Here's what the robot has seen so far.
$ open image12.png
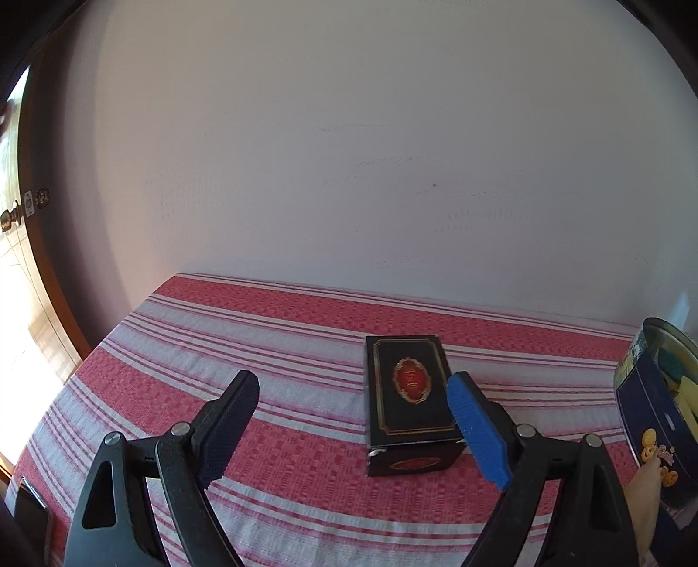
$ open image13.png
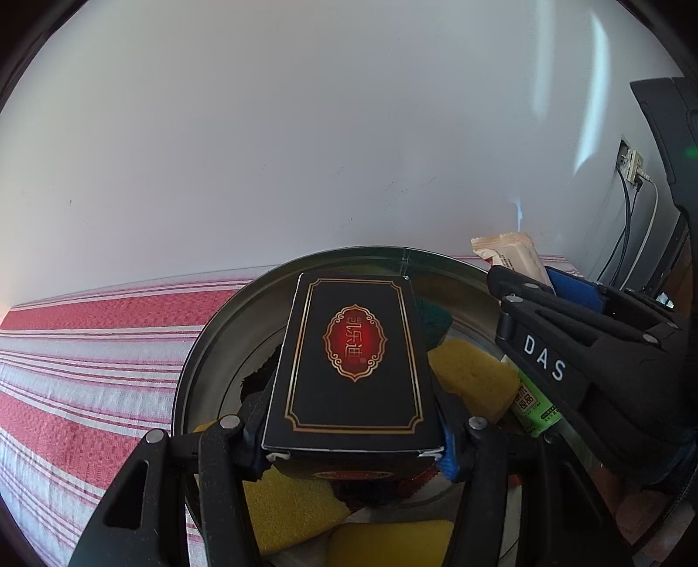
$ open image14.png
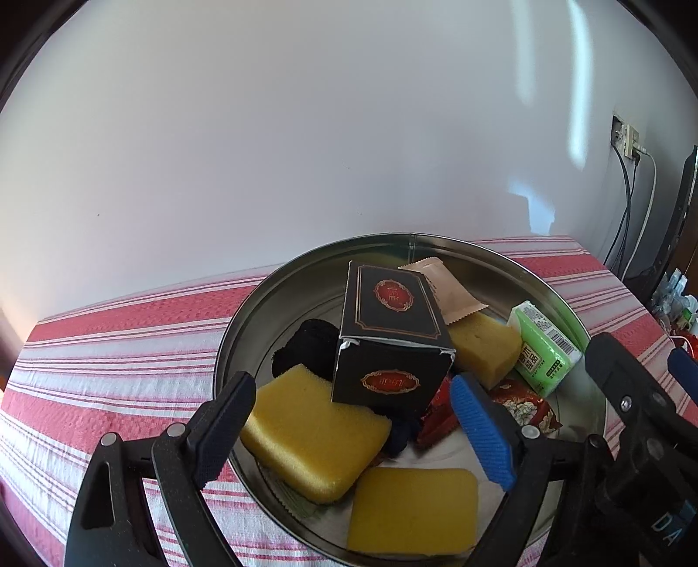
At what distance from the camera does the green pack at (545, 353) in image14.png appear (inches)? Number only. 6.2
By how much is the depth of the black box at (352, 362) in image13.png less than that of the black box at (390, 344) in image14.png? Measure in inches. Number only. 0.9
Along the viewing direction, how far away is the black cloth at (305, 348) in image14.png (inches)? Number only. 7.1
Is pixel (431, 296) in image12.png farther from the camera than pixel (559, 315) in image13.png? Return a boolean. True
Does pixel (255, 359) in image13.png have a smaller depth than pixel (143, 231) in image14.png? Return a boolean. True
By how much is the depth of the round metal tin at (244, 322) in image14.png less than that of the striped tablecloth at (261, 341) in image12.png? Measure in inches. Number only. 2.7
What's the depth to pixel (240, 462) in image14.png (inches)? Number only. 4.2
